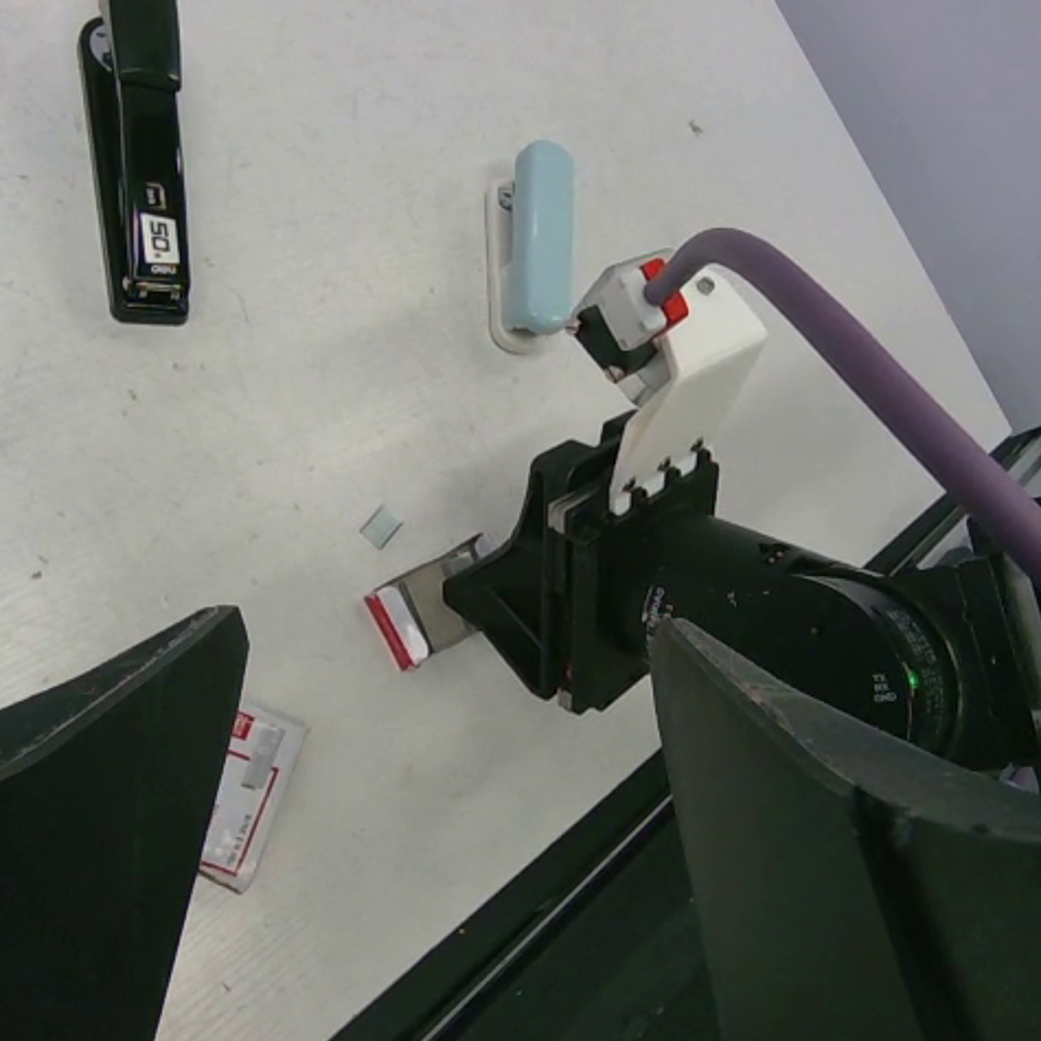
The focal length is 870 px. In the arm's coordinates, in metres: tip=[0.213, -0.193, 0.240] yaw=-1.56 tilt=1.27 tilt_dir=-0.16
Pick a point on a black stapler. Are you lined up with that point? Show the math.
Black stapler: at (130, 49)
Going straight down, the gripper lands at: (185, 747)
Gap right in the image ≈ -0.067 m
Gap up in the image ≈ 0.262 m
Image right, in the arm's axes = (cos(yaw), sin(yaw)) = (cos(-1.56), sin(-1.56)) = (0.011, -1.000)
Image up, in the arm's axes = (-sin(yaw), cos(yaw)) = (1.000, 0.011)
Move = gap right × image right + gap up × image up = -0.067 × (0.011, -1.000) + 0.262 × (1.000, 0.011) = (0.261, 0.070) m
Target = tip + move = (0.213, -0.193) + (0.261, 0.070) = (0.474, -0.123) m
Length of the move = √(0.261² + 0.070²) = 0.270 m
Lined up (within 0.02 m)? 0.270 ≥ 0.02, so no
